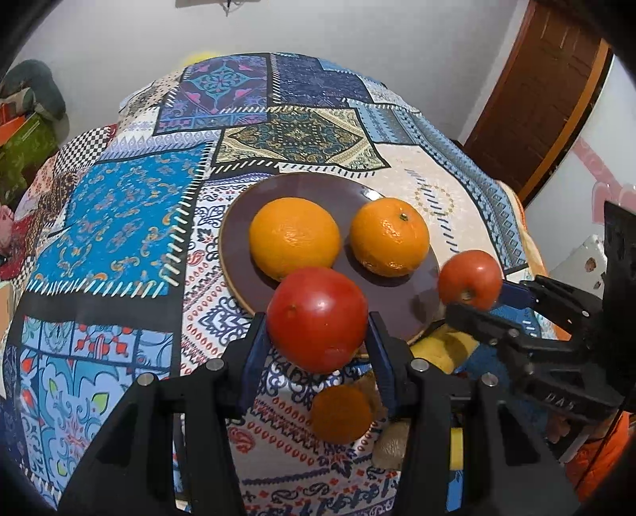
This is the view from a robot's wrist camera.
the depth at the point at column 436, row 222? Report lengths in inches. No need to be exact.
10 inches.
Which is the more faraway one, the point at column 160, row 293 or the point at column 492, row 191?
The point at column 492, row 191.
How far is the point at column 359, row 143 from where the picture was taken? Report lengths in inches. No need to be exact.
14 inches.
